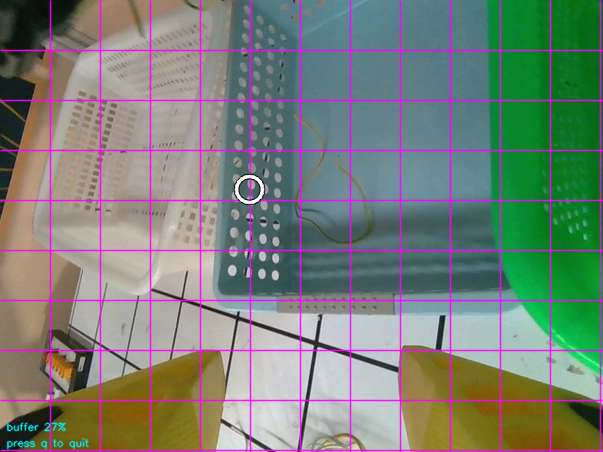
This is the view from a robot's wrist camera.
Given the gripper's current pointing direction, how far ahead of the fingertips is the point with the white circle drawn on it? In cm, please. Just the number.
22.4
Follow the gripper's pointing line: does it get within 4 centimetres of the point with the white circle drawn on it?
no
